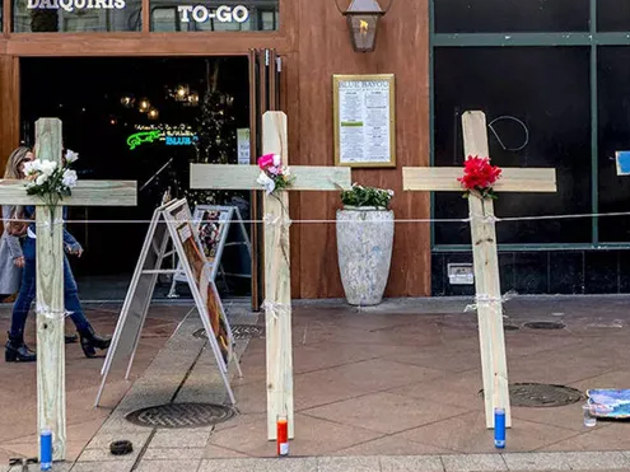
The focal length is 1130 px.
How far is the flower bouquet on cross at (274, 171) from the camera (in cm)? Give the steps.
Opposite edges: (272, 153), (272, 194)
Physical size ≈ 23.3 cm
Size in the image = 194 - 153 = 41 px
Distance = focal length · physical size / size in the image = 1130 · 23.3 / 41 = 642.2 cm
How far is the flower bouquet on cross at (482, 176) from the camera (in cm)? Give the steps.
Opposite edges: (486, 157), (473, 194)
Physical size ≈ 22.5 cm
Size in the image = √((486 - 473)² + (194 - 157)²) = 39 px
Distance = focal length · physical size / size in the image = 1130 · 22.5 / 39 = 651.9 cm
